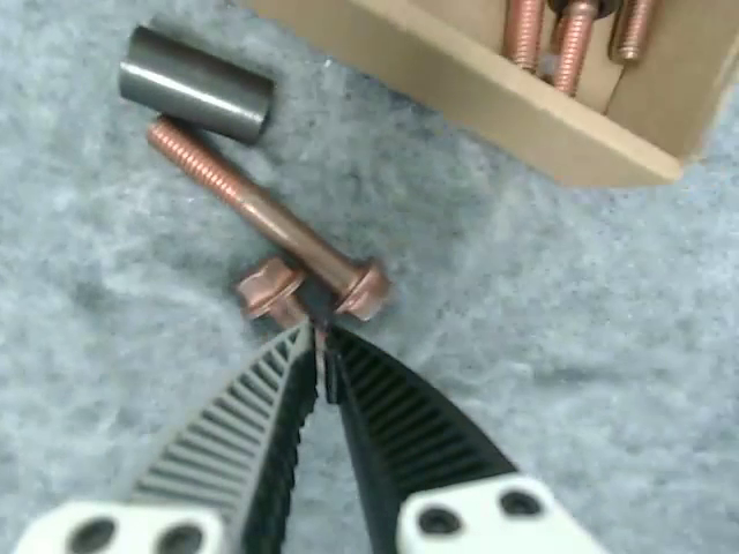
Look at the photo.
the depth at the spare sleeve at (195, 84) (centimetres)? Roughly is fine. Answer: ~13 centimeters
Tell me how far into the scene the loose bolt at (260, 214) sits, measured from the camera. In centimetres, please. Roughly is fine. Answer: ~14 centimeters
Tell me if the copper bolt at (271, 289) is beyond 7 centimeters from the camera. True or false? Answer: True
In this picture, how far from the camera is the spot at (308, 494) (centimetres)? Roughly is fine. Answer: ~15 centimeters
